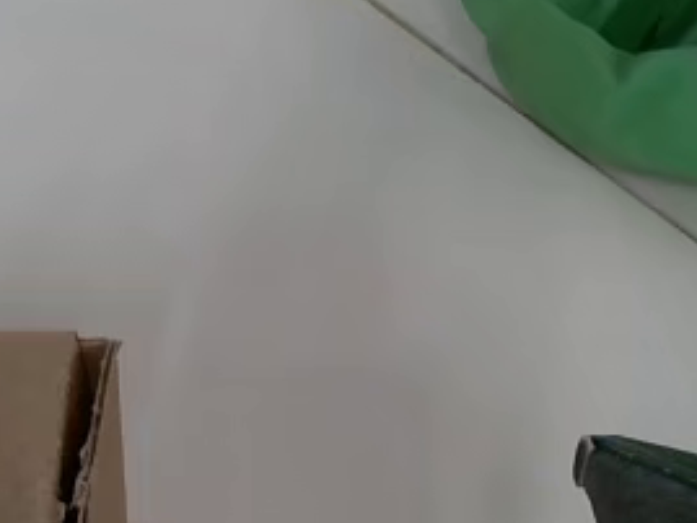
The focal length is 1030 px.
Looking through the camera, the point at (472,86) is about 32.4 centimeters away.
The point at (58,361) is at a depth of 15.2 centimeters.
The point at (330,314) lies at roughly 24.9 centimeters from the camera.
Straight-line distance, the point at (58,361) to the point at (472,86): 20.2 centimeters.
